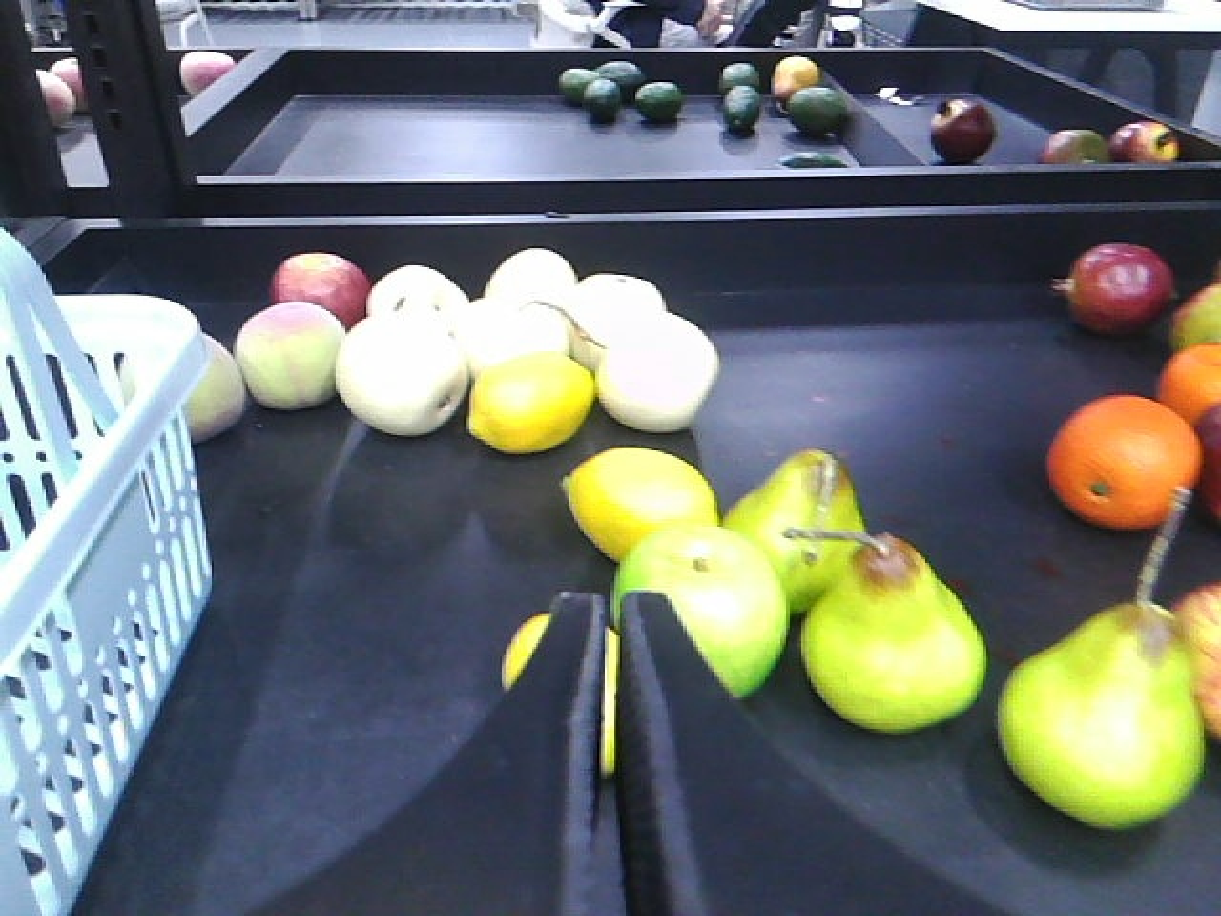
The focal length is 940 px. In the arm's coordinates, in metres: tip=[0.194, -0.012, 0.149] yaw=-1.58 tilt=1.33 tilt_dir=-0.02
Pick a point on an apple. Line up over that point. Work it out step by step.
Apple: pixel (718, 581)
Going straight down, the gripper lands at: (591, 825)
Offset right in the image: about 0.065 m
Offset up in the image: about 0.224 m
Image right, in the arm's axes = (cos(yaw), sin(yaw)) = (cos(-1.58), sin(-1.58)) = (-0.009, -1.000)
Image up, in the arm's axes = (-sin(yaw), cos(yaw)) = (1.000, -0.009)
Move = offset right * image right + offset up * image up = 0.065 * (-0.009, -1.000) + 0.224 * (1.000, -0.009) = (0.223, -0.067) m
New position = tip + move = (0.194, -0.012) + (0.223, -0.067) = (0.417, -0.079) m
Distance to move = sqrt(0.223^2 + (-0.067)^2) = 0.233 m
Already lined up (within 0.02 m)? 0.233 >= 0.02, so no
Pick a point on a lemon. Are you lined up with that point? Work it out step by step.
Lemon: pixel (630, 491)
Going straight down, the gripper lands at: (591, 825)
Offset right in the image: about 0.030 m
Offset up in the image: about 0.312 m
Image right, in the arm's axes = (cos(yaw), sin(yaw)) = (cos(-1.58), sin(-1.58)) = (-0.009, -1.000)
Image up, in the arm's axes = (-sin(yaw), cos(yaw)) = (1.000, -0.009)
Move = offset right * image right + offset up * image up = 0.030 * (-0.009, -1.000) + 0.312 * (1.000, -0.009) = (0.312, -0.033) m
New position = tip + move = (0.194, -0.012) + (0.312, -0.033) = (0.506, -0.045) m
Distance to move = sqrt(0.312^2 + (-0.033)^2) = 0.314 m
Lined up (within 0.02 m)? 0.314 >= 0.02, so no
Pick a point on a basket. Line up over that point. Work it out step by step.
Basket: pixel (69, 491)
Going straight down, the gripper lands at: (591, 825)
Offset right in the image: about -0.171 m
Offset up in the image: about 0.169 m
Image right, in the arm's axes = (cos(yaw), sin(yaw)) = (cos(-1.58), sin(-1.58)) = (-0.009, -1.000)
Image up, in the arm's axes = (-sin(yaw), cos(yaw)) = (1.000, -0.009)
Move = offset right * image right + offset up * image up = -0.171 * (-0.009, -1.000) + 0.169 * (1.000, -0.009) = (0.171, 0.169) m
New position = tip + move = (0.194, -0.012) + (0.171, 0.169) = (0.365, 0.157) m
Distance to move = sqrt(0.171^2 + 0.169^2) = 0.240 m
Already lined up (within 0.02 m)? 0.240 >= 0.02, so no
